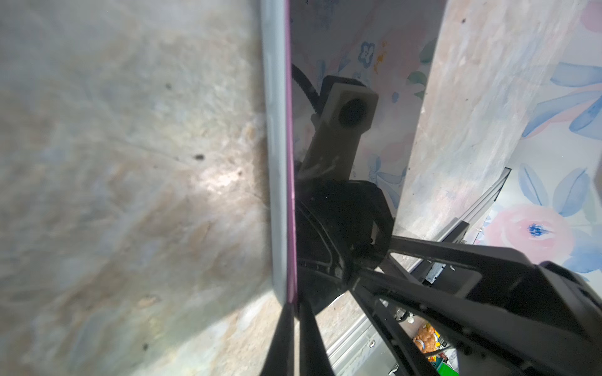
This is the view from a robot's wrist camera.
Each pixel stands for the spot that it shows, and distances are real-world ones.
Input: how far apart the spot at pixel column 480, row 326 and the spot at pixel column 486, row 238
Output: Approx. 59.4 centimetres.
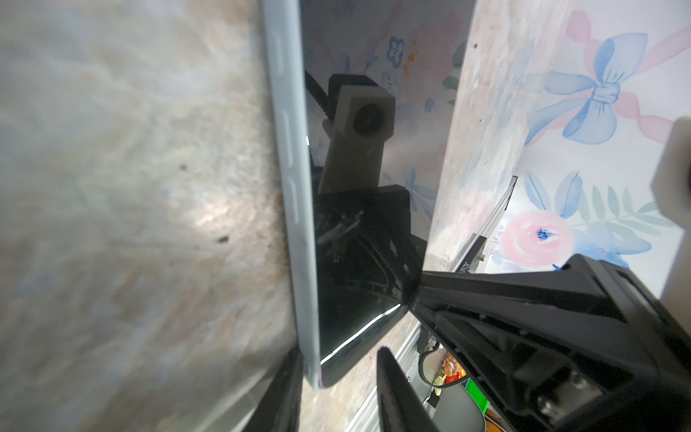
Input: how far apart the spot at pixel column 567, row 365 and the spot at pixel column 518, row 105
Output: Approx. 26.2 centimetres.
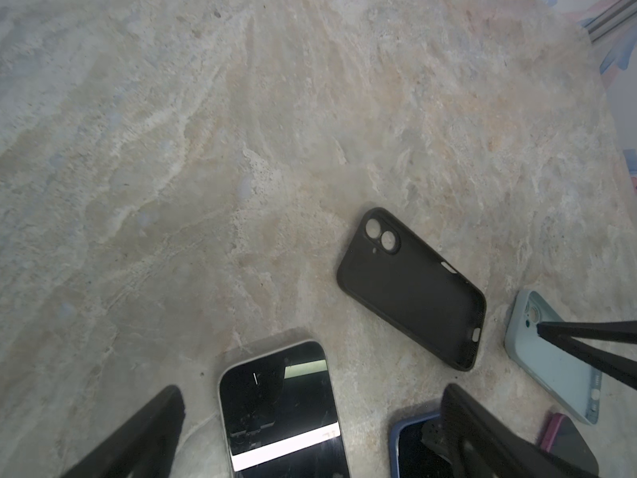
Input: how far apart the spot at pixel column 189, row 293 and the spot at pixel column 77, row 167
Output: Approx. 9.4 centimetres.
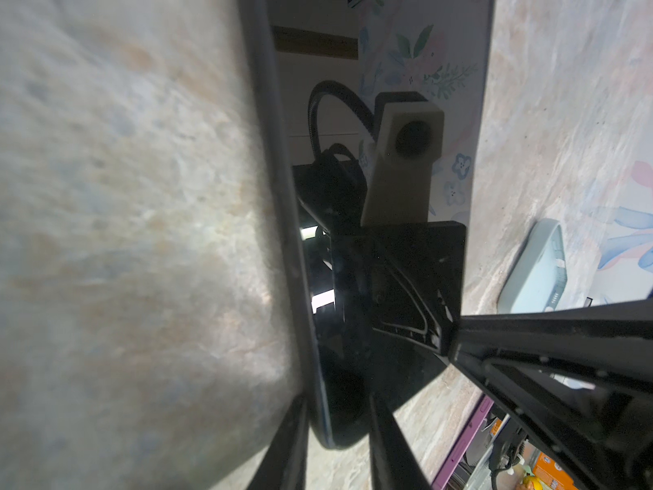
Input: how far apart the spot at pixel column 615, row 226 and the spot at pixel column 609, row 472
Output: Approx. 58.4 centimetres.
